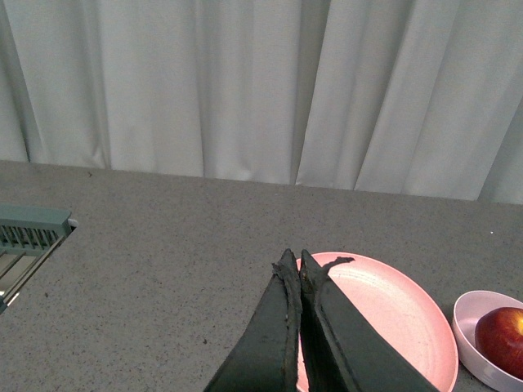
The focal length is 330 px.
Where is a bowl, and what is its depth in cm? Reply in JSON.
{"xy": [472, 305], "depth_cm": 42.0}
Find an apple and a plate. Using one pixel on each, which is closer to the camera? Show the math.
Apple: at (500, 328), depth ≈ 34.9 cm
Plate: at (396, 306), depth ≈ 43.5 cm
Compare the depths: 34.9 < 43.5
Closer: apple
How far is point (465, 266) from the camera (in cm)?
52.3
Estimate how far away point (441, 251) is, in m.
0.550
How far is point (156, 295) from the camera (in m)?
0.436
